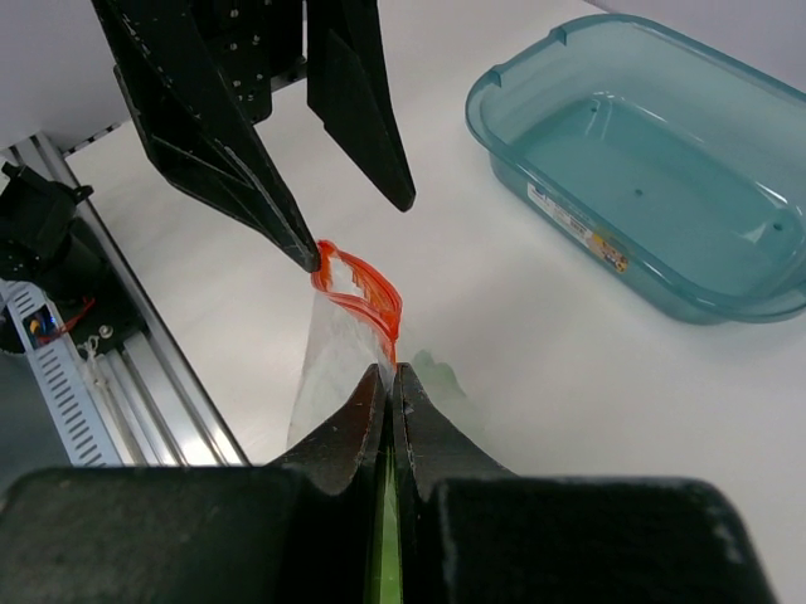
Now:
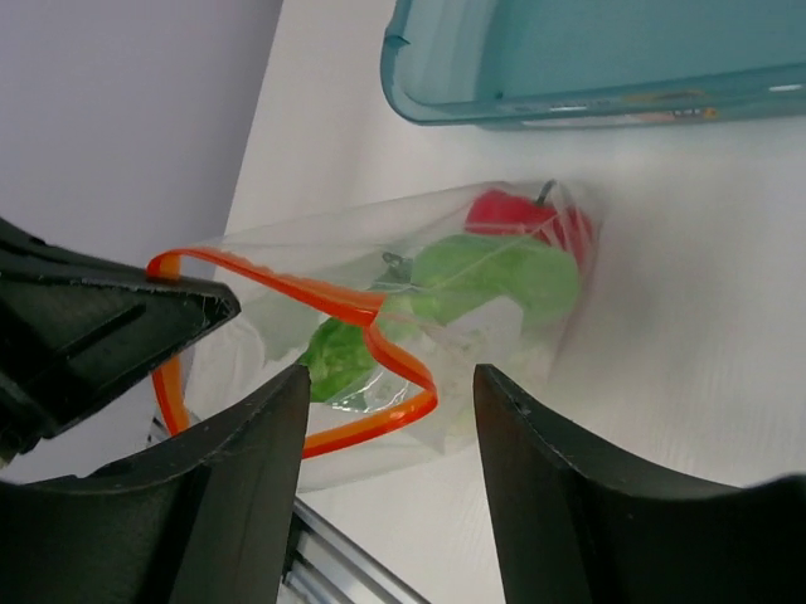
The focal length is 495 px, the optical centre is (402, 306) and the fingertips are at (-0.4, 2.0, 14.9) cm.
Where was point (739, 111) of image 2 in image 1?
[633, 279]
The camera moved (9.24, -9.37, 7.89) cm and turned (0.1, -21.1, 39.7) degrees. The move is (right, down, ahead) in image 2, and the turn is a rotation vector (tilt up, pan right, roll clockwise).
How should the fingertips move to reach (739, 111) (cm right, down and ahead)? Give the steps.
Match in image 1: (633, 279)
Lens distortion: small
Corrected for the turn = (633, 279) rotated by (-0.1, 21.1, -39.7) degrees = (797, 21)
Disparity in y = 21 - 111 = -90 px
Pixels from centre = 21 - 306 = -285 px
Depth = (focal length * move down - pixels from centre * move ahead) / disparity = (495 * (-9.37) - (-285) * 7.89) / (-90) = (-4638.15 - (-2248.65)) / (-90) = -2389.5 / (-90) = 26.6 cm
Right of the camera ≈ 18.4 cm
Down from the camera ≈ -10.6 cm
Offset = (right, down, depth) - fingertips = (18.4, -10.6, 26.6) - (-0.4, 2.0, 14.9) = (18.8, -12.6, 11.7) cm
Between the fingers? no
